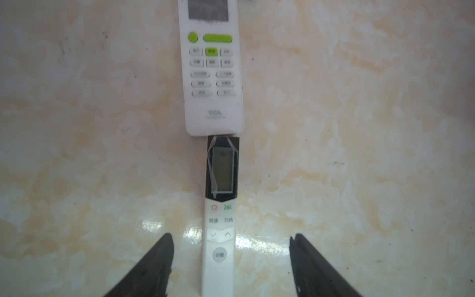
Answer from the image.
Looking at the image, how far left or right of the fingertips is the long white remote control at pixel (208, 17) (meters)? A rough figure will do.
left: 0.02 meters
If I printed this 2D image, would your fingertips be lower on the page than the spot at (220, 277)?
no
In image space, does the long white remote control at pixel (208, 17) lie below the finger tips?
no
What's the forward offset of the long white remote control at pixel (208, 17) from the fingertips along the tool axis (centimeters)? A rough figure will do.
about 13 centimeters
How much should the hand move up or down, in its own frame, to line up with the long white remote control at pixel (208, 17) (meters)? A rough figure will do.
up: 0.12 meters
